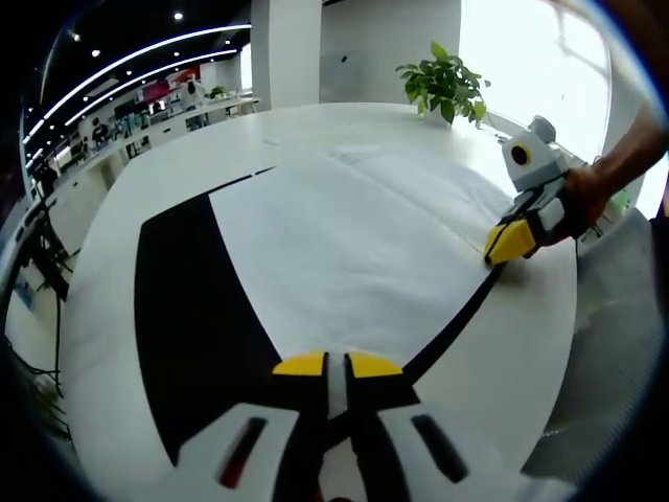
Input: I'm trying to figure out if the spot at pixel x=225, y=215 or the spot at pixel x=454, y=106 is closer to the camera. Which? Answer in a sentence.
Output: The spot at pixel x=225, y=215 sits closer.
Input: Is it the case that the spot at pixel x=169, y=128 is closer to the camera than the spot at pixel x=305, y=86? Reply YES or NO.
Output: YES.
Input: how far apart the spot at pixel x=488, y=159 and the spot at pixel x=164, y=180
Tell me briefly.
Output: About 76.4cm, straight-line.
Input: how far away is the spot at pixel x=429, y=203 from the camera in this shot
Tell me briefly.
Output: 23.4cm, roughly.
